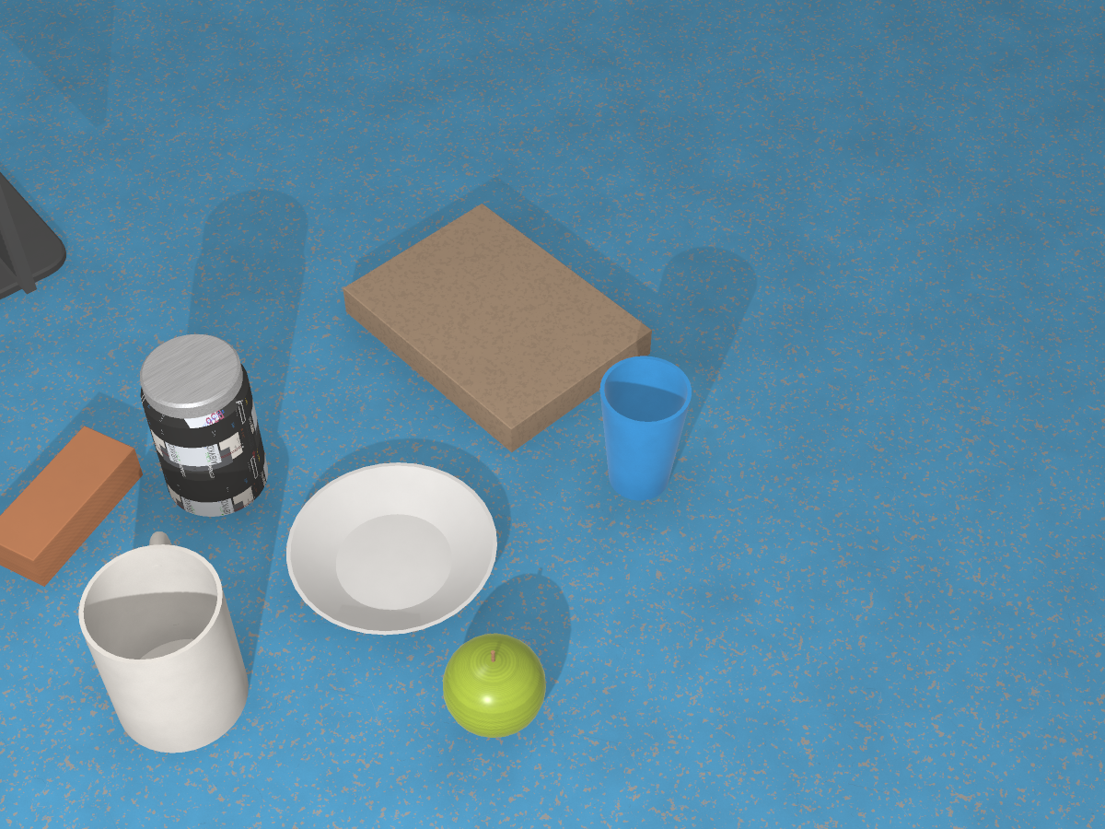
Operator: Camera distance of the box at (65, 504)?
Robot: around 109.7 centimetres
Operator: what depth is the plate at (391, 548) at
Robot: around 111.1 centimetres
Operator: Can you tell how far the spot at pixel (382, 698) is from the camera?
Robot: around 103.5 centimetres
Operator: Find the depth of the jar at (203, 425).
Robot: around 104.9 centimetres
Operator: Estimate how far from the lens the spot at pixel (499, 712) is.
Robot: around 97.6 centimetres
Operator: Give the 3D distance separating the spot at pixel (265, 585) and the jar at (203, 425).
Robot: around 12.8 centimetres
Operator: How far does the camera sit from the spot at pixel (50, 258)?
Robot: around 129.4 centimetres
